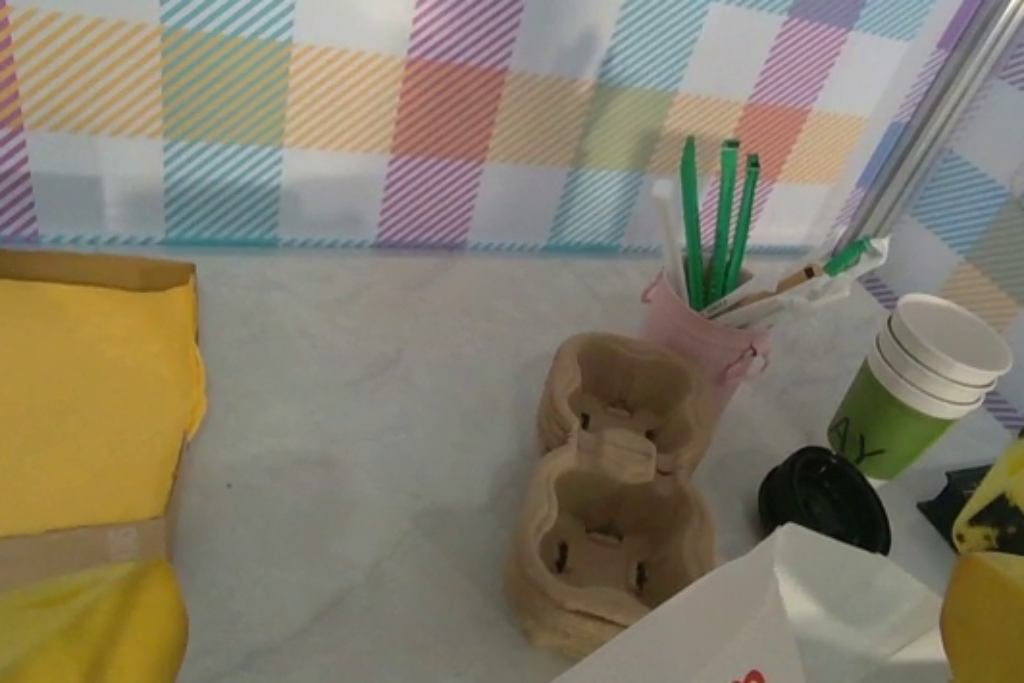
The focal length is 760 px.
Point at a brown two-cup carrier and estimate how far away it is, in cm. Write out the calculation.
Position in the image: (605, 493)
Opposite edges: (530, 483), (713, 519)
Apparent size = √((713 - 530)² + (519 - 483)²) = 187 px
Physical size ≈ 10.4 cm
Depth = focal length · physical size / apparent size = 760 · 10.4 / 187 = 42.3 cm
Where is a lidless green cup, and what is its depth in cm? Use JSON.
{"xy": [911, 397], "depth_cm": 54.2}
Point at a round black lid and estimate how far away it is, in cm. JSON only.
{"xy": [826, 499], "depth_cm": 54.1}
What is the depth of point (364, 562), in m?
0.433
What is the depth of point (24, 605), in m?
0.077
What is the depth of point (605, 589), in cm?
37.0
